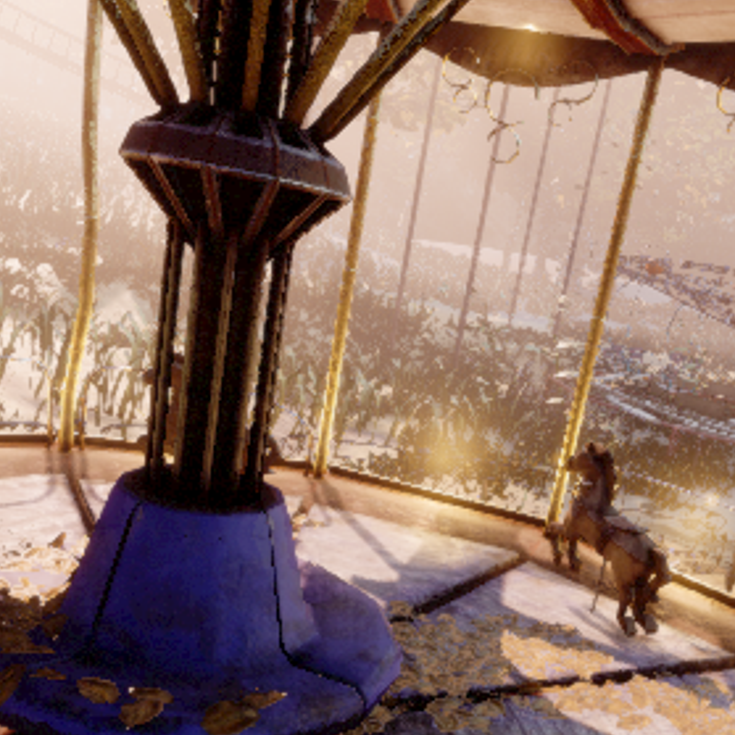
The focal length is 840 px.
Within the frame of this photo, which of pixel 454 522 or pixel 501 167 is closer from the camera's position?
pixel 454 522

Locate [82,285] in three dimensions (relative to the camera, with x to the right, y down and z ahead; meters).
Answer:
(-1.99, -0.51, 6.31)

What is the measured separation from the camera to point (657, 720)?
12.6ft

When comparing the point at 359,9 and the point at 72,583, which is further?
the point at 72,583

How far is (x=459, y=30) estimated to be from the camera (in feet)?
21.1

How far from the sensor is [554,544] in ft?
17.4

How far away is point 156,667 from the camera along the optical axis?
8.78 feet

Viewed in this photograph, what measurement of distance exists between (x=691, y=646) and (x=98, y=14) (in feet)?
18.2

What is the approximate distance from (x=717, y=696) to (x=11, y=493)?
14.7ft

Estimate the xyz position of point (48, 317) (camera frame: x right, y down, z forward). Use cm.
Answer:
(-502, -65, 1416)

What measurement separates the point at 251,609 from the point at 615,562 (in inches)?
108

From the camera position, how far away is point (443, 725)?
3.52m

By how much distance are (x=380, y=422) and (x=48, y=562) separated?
1387 cm

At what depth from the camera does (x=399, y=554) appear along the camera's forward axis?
561 cm

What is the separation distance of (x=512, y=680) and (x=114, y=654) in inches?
83.1

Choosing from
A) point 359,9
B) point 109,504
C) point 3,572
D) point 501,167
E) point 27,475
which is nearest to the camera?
point 359,9

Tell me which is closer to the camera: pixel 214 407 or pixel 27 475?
pixel 214 407

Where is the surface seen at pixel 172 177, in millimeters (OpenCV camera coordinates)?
(-570, -538, 2696)

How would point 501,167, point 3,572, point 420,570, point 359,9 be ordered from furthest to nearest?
point 501,167, point 420,570, point 3,572, point 359,9

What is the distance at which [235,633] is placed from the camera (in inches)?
109

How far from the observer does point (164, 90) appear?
272 cm

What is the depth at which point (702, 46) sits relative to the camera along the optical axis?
5.75 meters

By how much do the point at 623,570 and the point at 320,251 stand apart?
45.2 metres
